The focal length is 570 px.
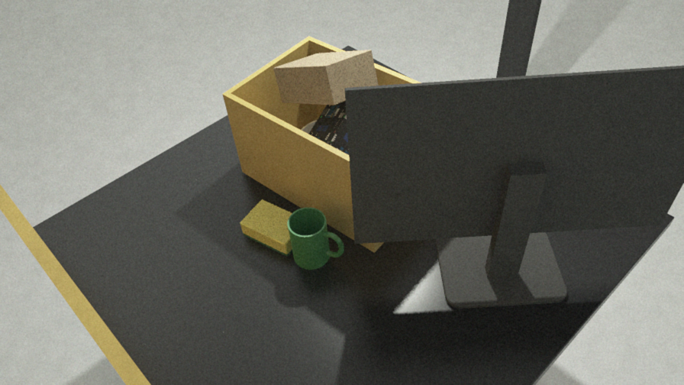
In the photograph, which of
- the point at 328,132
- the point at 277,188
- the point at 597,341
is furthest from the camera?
the point at 597,341

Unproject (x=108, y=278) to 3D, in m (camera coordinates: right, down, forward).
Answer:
(-0.458, 0.169, 1.115)

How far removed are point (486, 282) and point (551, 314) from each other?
123 mm

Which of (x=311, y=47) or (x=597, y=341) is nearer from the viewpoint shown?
(x=311, y=47)

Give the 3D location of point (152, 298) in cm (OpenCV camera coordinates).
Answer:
(-36.0, 20.0, 107.8)

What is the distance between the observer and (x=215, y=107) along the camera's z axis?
283.7 cm

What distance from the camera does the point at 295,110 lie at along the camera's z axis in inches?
52.50

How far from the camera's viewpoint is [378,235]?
993 mm

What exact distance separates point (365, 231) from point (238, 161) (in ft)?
1.52

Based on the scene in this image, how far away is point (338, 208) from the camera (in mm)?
1111

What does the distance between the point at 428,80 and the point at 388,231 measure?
2.04 metres

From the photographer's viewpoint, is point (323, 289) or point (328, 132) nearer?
point (323, 289)

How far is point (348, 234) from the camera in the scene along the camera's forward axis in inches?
45.19

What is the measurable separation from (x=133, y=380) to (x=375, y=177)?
447 millimetres

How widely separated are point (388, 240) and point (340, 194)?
138 mm

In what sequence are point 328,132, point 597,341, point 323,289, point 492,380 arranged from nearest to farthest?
point 492,380
point 323,289
point 328,132
point 597,341

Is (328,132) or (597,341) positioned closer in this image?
(328,132)

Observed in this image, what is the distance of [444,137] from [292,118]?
581 mm

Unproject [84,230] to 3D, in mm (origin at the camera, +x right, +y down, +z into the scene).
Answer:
(-547, 80, 1206)

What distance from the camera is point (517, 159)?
0.87 metres

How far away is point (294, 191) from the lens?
3.902 feet

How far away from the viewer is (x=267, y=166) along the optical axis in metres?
1.20

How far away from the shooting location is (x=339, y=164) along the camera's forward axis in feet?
3.32
